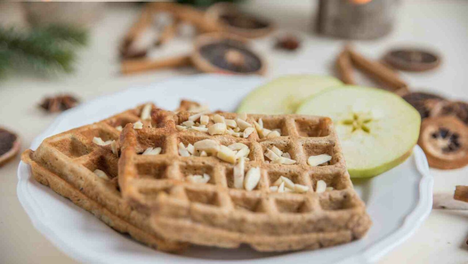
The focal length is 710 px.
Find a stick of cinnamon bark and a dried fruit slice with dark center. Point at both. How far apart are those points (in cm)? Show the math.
Stick of cinnamon bark: pixel (153, 64), depth ≈ 57.5 cm
Dried fruit slice with dark center: pixel (225, 56), depth ≈ 56.9 cm
Gap in the image plane ≈ 5.9 cm
Depth gap = 57.5 - 56.9 = 0.6 cm
Total distance = √(gap in the image plane² + depth gap²) = √(5.9² + 0.6²) = 5.9 cm
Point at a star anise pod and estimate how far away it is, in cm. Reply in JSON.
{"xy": [59, 103], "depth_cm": 51.9}
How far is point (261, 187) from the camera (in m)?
0.38
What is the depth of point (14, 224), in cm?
42.1
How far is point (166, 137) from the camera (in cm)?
40.0
